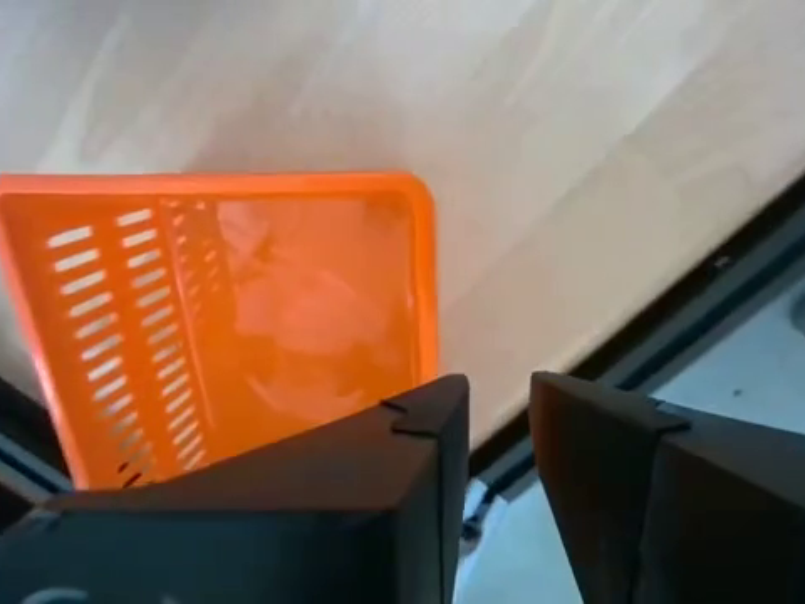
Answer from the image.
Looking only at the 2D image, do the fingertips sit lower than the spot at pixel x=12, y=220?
Yes.

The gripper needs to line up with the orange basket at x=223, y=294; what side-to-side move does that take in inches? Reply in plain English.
It comes to 4.2 inches to the left.

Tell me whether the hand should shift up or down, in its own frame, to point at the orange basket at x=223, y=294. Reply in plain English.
Shift down.

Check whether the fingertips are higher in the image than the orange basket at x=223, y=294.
No.

